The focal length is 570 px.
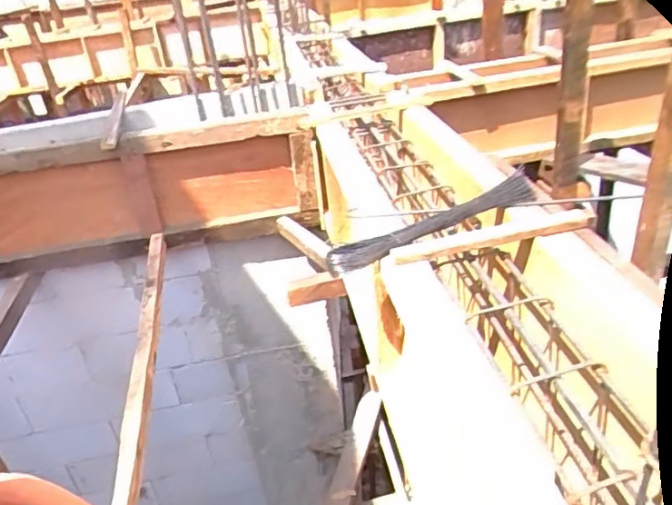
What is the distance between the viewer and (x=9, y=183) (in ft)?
6.199

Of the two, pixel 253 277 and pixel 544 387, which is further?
pixel 253 277

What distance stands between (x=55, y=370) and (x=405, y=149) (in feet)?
5.139

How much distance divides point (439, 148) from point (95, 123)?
1.134 metres

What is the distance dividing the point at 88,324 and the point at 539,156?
1.752 m

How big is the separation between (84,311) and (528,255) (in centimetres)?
175.3

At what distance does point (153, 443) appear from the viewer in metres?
2.587

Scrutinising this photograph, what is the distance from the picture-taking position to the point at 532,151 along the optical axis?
1.918m

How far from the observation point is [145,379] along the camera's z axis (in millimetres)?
1344

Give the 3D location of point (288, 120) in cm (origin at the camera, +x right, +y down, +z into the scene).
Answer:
(-15.2, -42.1, 181.8)

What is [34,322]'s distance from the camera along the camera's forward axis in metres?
2.153

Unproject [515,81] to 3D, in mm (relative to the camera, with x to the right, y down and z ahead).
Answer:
(561, -536, 1787)

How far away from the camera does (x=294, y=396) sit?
8.150 ft

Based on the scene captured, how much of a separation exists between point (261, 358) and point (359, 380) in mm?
716

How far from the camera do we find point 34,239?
2011 mm

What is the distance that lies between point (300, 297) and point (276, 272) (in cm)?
47.9

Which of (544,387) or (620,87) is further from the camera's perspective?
(620,87)

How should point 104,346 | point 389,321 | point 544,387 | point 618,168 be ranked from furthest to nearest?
point 104,346 → point 618,168 → point 389,321 → point 544,387

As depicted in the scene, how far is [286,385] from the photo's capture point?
8.054ft

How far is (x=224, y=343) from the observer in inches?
91.58

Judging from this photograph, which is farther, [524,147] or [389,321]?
[524,147]

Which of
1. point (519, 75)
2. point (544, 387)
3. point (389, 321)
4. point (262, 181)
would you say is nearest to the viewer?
point (544, 387)

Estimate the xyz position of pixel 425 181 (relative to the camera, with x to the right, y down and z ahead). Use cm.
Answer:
(22.9, -18.2, 145.9)
